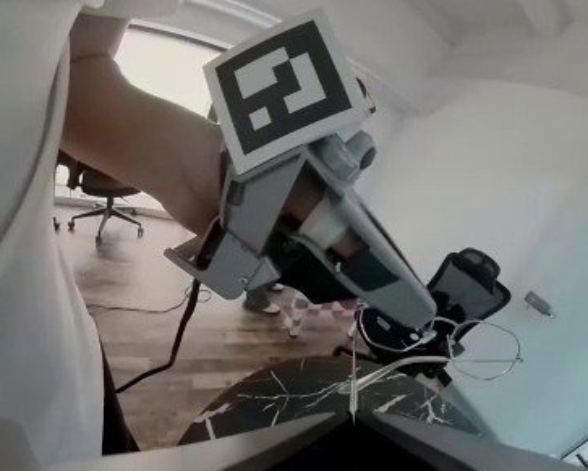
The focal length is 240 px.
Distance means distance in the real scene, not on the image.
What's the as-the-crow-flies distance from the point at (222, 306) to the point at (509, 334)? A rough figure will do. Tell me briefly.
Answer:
198 centimetres
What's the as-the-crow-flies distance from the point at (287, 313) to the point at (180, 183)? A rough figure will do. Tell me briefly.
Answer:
171 centimetres
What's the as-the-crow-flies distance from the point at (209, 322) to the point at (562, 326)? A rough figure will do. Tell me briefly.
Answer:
223 centimetres
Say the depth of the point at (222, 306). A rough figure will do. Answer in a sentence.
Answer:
The camera is 175 centimetres from the point at (222, 306).
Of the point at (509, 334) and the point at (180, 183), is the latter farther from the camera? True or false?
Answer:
False
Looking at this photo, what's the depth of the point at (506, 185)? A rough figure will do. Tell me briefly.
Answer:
Depth: 136 centimetres.
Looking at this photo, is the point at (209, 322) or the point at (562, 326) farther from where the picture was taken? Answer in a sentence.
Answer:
The point at (209, 322) lies farther out.
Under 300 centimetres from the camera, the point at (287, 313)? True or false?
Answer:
True
